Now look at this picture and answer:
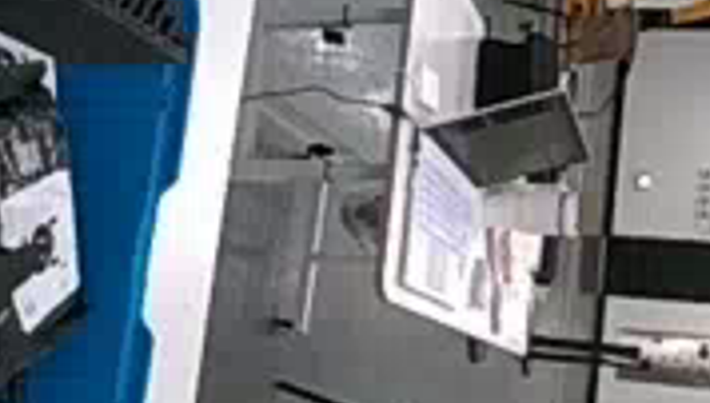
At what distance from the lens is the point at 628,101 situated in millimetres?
8852

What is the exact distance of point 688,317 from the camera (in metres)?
8.835

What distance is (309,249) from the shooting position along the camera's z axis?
2612 mm

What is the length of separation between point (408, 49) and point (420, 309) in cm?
40.9

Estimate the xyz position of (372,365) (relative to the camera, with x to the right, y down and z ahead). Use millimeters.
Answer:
(78, 632, 3335)

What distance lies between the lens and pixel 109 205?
52.0cm

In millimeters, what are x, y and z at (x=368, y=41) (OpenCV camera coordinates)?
(65, -561, 3173)

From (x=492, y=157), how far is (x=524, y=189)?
1.057 ft

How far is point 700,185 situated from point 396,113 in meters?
8.133

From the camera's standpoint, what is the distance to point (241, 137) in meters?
1.504

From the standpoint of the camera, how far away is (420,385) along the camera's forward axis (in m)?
3.977

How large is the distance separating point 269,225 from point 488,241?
860 millimetres

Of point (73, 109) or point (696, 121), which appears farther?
point (696, 121)

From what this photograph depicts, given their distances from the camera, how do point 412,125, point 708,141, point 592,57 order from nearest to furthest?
point 412,125 → point 592,57 → point 708,141

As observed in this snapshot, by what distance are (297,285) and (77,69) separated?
2133 millimetres

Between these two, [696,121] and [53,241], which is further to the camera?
[696,121]

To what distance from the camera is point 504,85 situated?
1650mm

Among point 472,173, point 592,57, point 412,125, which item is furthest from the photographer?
point 592,57

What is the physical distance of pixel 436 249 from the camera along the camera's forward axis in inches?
56.79

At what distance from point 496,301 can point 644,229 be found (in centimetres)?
744.8

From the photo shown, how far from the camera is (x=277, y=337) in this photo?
2.558m

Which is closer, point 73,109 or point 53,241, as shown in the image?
point 53,241

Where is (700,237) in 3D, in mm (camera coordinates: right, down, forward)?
(3635, 361, 8700)
